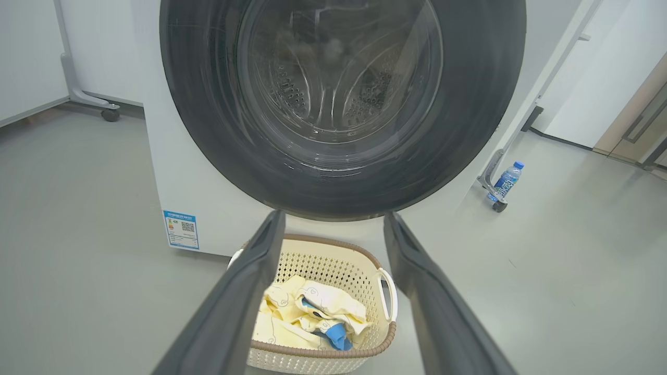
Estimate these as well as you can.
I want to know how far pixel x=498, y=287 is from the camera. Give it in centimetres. 76.4 cm.
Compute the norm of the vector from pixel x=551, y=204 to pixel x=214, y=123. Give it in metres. 1.685 m.
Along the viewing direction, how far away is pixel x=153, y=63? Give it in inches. 14.4 in.
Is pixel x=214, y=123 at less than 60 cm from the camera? Yes.
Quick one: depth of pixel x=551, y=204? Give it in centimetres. 135.6 cm.
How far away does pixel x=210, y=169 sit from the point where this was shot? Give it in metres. 0.460 m.
